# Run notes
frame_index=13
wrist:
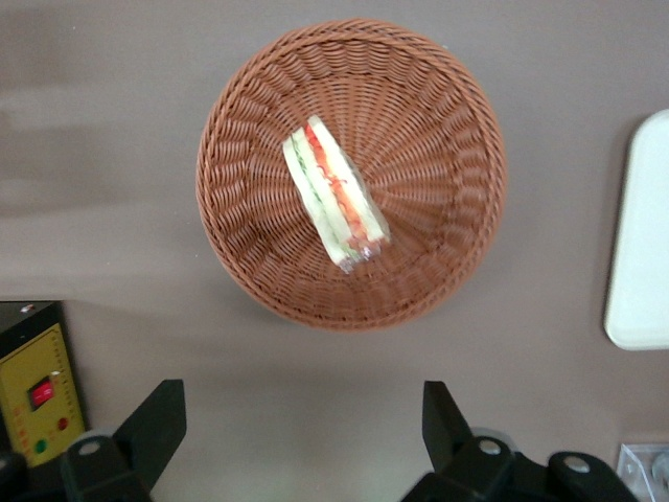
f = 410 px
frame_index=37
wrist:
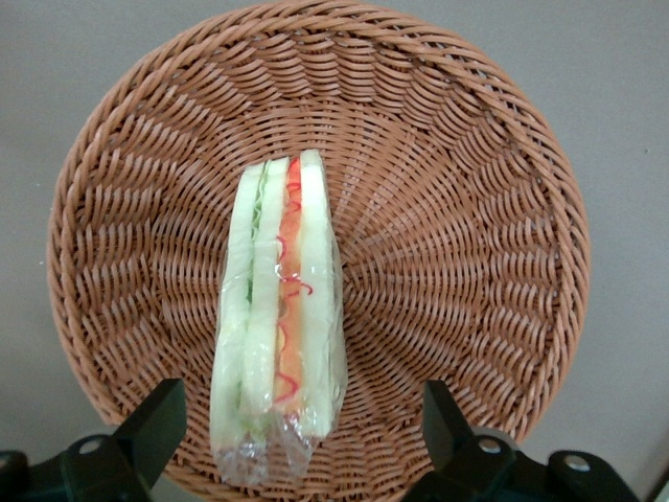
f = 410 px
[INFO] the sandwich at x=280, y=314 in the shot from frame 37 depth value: 17 cm.
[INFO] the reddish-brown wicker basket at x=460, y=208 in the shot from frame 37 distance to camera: 25 cm.
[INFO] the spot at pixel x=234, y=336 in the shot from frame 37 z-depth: 17 cm.
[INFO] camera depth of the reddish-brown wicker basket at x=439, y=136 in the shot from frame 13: 41 cm.
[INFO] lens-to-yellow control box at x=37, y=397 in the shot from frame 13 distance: 44 cm.
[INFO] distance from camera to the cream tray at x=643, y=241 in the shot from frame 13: 45 cm.
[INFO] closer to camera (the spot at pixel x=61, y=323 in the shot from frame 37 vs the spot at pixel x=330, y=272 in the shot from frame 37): The spot at pixel x=330, y=272 in the shot from frame 37.
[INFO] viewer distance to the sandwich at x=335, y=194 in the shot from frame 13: 34 cm.
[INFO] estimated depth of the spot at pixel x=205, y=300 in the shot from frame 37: 27 cm.
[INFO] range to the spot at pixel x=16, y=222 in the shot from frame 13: 46 cm.
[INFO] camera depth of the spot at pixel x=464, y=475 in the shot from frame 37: 9 cm.
